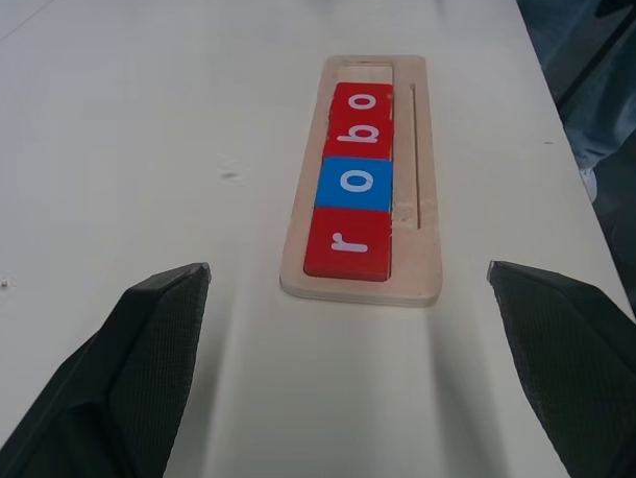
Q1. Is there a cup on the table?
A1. No, there is no cup on the table.

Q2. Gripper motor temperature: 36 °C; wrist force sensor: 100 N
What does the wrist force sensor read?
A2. The wrist force sensor reads 100 N.

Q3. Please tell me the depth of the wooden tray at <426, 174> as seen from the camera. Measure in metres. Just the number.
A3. 0.192

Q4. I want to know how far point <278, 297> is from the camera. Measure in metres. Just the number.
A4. 0.164

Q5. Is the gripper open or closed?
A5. Open

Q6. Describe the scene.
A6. A light wooden tray holding a row of red and blue letter tiles sits on a white table. The tiles spell "robo", reading from the near end to the far end. Two dark gripper fingers reach in from the left and right, and part of a person in blue jeans shows at the upper right.

